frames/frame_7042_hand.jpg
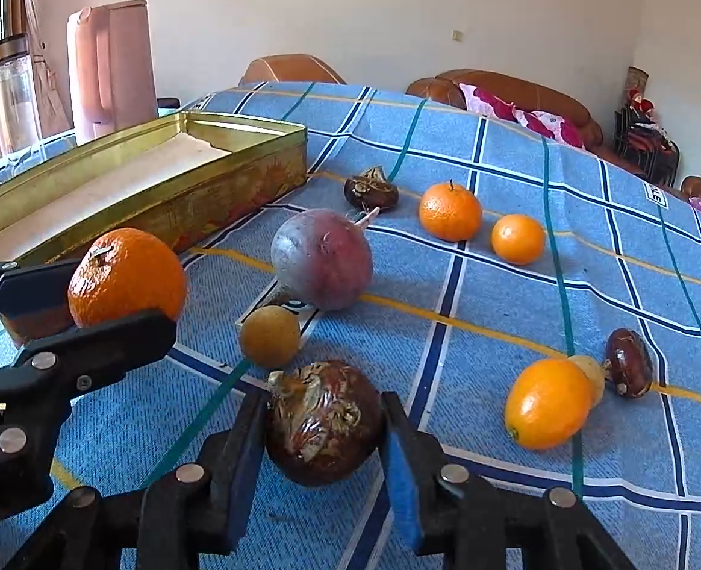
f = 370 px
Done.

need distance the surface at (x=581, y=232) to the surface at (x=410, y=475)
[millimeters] I get 310mm.
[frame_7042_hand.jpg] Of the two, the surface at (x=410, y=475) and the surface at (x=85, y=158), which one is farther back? Farther: the surface at (x=85, y=158)
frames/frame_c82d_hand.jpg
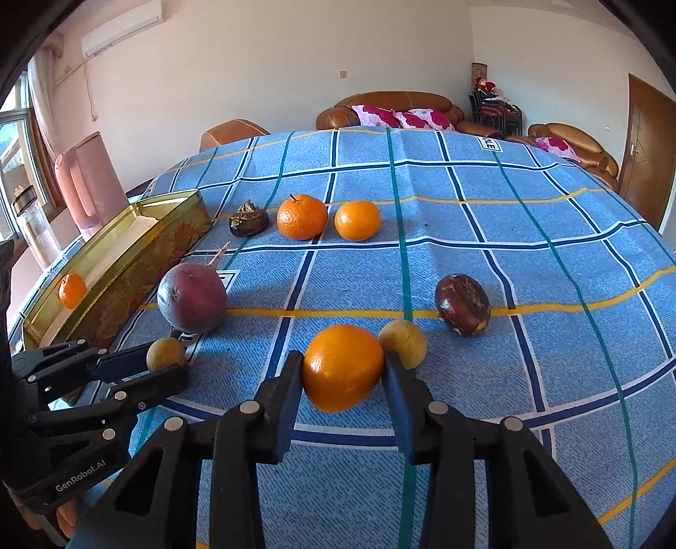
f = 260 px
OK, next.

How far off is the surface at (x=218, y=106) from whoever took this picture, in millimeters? It's roughly 1733mm from the lens.
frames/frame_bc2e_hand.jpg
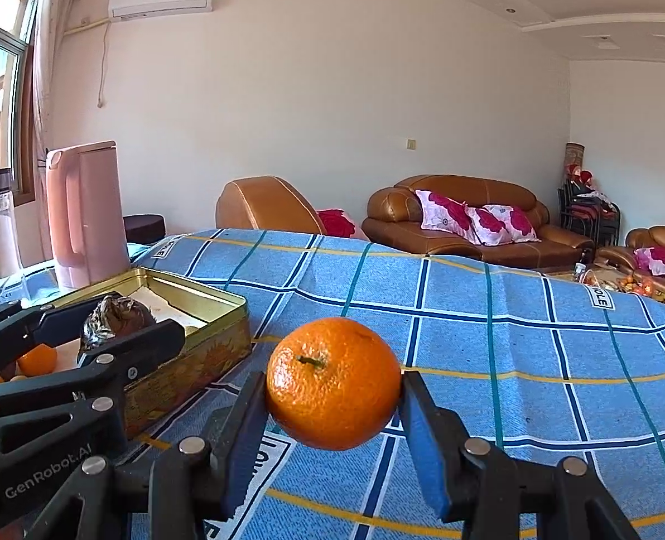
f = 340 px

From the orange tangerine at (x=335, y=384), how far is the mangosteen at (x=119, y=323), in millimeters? About 102mm, straight-line.
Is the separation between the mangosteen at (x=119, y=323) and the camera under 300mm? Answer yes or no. Yes
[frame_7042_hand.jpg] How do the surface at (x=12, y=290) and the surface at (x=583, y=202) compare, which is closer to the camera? Closer: the surface at (x=12, y=290)
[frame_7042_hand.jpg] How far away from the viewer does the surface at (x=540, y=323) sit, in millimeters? 198mm from the camera.
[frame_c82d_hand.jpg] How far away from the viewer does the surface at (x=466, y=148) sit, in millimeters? Depth: 294mm.
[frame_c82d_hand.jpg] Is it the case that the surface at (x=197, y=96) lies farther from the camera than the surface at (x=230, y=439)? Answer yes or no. Yes
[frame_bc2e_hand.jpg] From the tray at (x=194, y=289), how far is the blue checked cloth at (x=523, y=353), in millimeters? My estimate is 345mm.
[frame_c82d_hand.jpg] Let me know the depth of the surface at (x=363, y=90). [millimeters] That's 2246mm.
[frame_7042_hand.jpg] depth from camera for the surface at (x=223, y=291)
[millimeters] Depth: 193mm.
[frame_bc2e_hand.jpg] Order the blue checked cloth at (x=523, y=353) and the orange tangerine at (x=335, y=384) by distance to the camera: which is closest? The orange tangerine.
